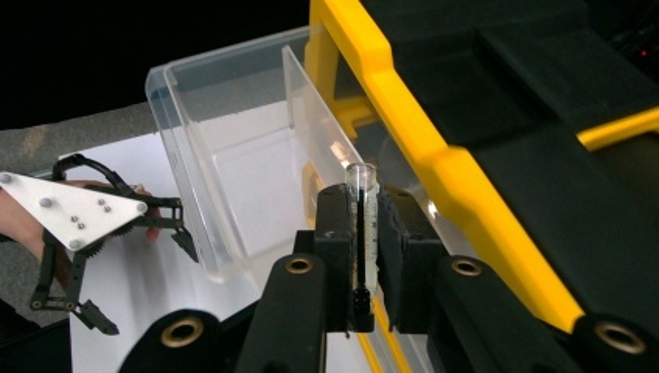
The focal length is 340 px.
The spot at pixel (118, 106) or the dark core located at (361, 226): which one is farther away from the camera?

the spot at pixel (118, 106)

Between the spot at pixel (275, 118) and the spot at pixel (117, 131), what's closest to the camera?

the spot at pixel (275, 118)

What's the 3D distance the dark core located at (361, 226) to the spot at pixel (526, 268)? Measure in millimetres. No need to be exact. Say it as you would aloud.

sixty-five millimetres

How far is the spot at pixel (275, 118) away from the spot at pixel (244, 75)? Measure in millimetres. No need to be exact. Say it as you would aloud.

fifty-two millimetres

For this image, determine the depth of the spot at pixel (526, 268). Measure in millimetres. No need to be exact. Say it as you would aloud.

one hundred fourteen millimetres

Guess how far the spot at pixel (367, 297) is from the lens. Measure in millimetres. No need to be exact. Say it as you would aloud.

eighty-four millimetres

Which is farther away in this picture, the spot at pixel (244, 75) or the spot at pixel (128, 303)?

the spot at pixel (128, 303)

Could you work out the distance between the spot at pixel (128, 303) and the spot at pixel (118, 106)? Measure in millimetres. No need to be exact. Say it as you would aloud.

one thousand twenty-two millimetres

